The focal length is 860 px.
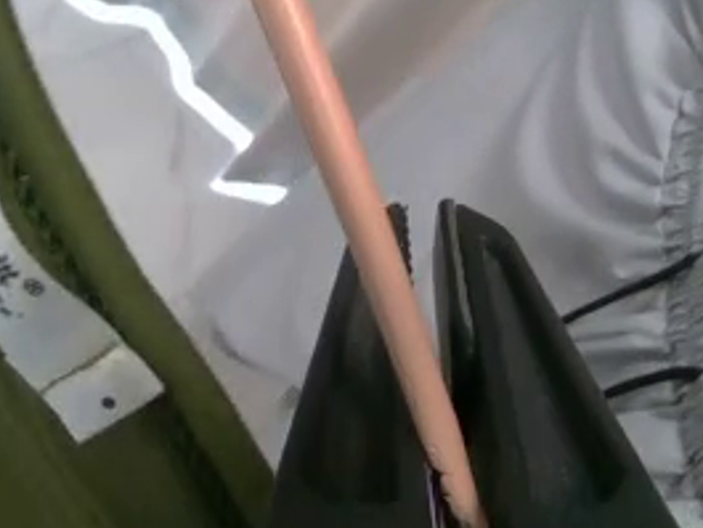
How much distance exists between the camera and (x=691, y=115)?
40.1 cm

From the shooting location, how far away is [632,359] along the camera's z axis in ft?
1.227

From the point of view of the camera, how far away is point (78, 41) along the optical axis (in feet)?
4.649

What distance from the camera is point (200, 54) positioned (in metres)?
1.435

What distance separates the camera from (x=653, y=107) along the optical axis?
1.376 ft

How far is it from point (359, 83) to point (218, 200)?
1.083 feet

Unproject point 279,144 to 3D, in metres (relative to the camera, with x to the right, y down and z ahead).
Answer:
(-0.114, -0.191, 1.379)

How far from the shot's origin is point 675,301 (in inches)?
14.43

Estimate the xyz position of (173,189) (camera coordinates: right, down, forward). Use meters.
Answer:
(-0.287, -0.120, 1.388)

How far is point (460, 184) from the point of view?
1.830 ft

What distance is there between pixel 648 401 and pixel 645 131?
0.137m

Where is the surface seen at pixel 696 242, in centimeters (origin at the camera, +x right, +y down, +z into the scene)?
(15.0, -0.9, 37.0)

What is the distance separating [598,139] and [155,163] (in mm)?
1053

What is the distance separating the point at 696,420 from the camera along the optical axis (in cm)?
33.6

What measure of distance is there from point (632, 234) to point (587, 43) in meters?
0.141

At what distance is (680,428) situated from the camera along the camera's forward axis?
342 millimetres

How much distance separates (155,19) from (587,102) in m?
1.154

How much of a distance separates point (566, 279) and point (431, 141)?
0.614 feet
